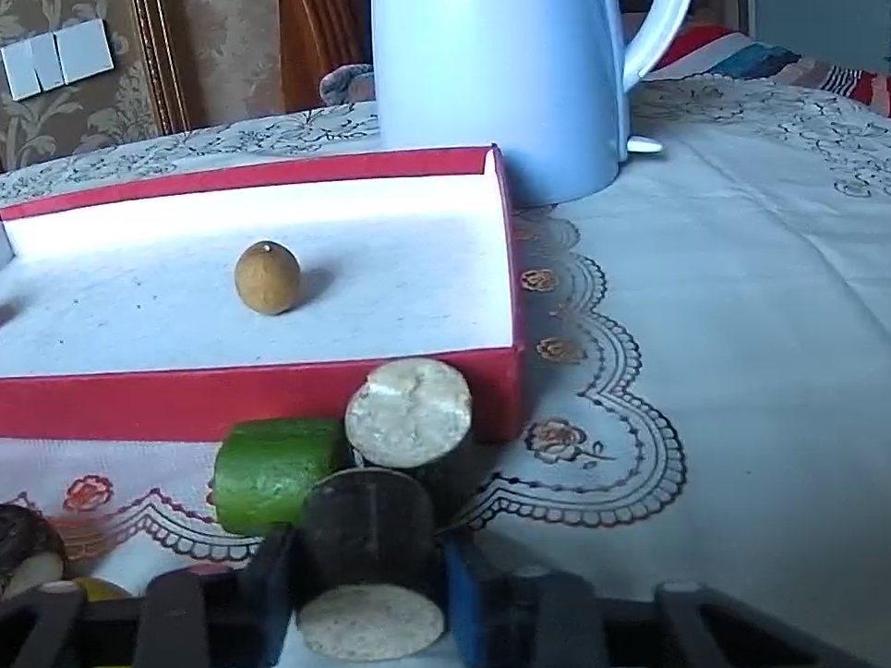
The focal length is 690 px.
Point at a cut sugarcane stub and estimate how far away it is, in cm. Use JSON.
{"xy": [409, 417], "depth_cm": 18.0}
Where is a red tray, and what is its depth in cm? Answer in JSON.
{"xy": [122, 329], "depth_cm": 30.6}
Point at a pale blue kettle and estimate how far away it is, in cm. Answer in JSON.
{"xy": [496, 29], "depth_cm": 33.5}
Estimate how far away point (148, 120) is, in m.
1.084
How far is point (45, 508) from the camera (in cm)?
21.2
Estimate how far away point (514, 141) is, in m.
0.364
